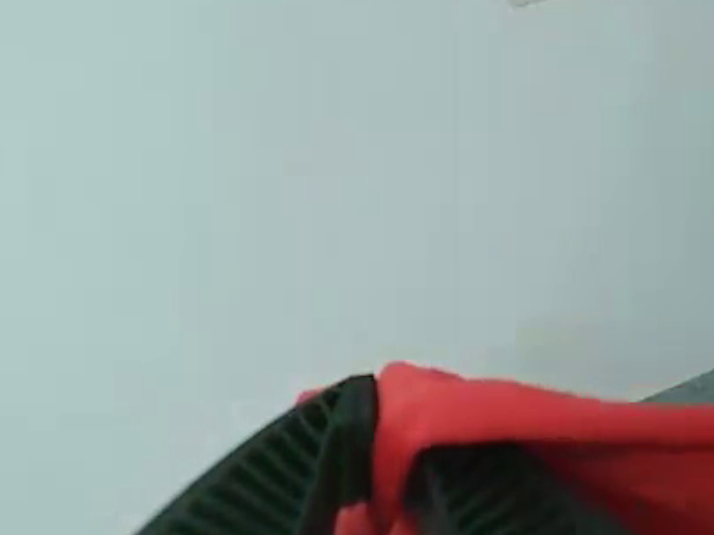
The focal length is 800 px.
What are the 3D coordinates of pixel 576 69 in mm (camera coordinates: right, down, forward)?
(154, -139, 550)

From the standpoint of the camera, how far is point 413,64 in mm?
535

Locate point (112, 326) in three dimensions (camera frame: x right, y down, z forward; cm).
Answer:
(-16.6, 4.0, 56.5)

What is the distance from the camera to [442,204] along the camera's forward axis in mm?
569

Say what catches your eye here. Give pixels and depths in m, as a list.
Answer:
- white wall (307, 101): 0.533 m

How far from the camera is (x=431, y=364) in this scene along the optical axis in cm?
60.7

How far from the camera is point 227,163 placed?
0.540m

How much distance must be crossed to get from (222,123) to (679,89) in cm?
32.6

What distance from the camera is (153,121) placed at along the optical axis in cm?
52.5

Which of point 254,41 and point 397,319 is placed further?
point 397,319

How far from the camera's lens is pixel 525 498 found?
0.339 feet

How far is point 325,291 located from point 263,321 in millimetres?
49

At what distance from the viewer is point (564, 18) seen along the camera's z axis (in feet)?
1.765

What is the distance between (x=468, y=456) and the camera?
116mm

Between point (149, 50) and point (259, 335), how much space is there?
0.205 metres

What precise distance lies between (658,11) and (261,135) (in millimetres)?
289

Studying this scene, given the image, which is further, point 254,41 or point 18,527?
point 18,527

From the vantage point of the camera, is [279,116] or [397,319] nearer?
[279,116]
